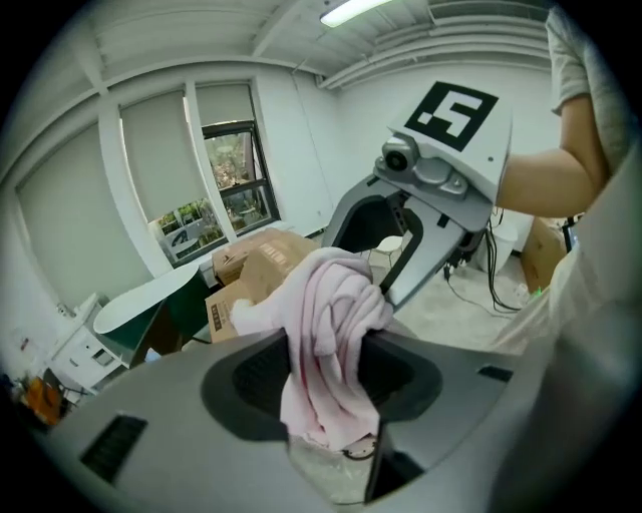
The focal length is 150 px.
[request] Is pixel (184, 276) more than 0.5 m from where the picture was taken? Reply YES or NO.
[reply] YES
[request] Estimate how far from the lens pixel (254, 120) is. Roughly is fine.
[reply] approx. 1.5 m
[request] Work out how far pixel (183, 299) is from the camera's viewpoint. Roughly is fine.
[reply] approx. 1.0 m
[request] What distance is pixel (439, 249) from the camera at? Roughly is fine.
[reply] approx. 0.1 m
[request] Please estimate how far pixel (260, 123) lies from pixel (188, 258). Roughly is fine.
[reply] approx. 2.1 m
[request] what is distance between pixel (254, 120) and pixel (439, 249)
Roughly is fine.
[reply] approx. 2.5 m
